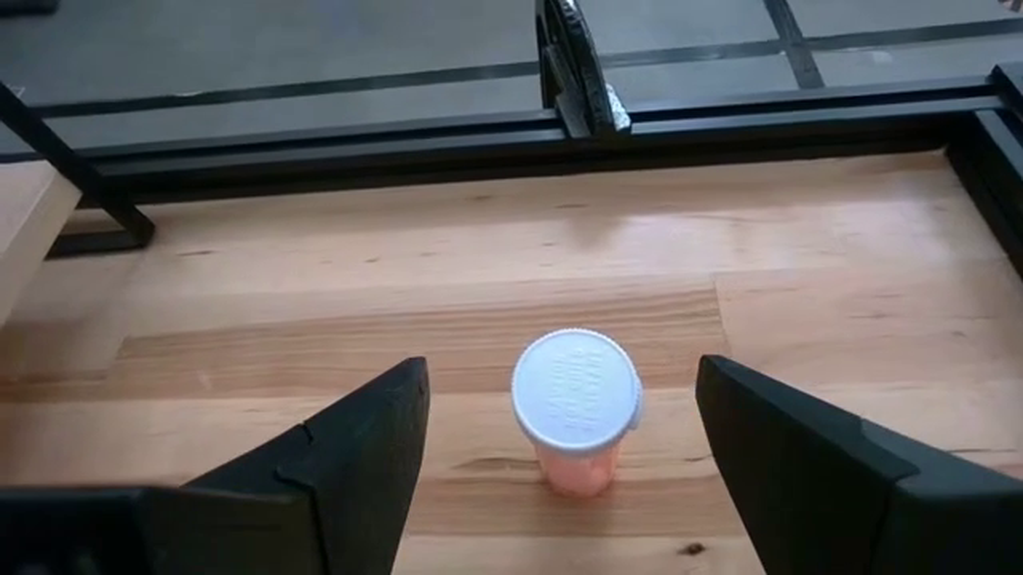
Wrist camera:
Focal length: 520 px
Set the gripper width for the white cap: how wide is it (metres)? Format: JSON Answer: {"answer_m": 0.026}
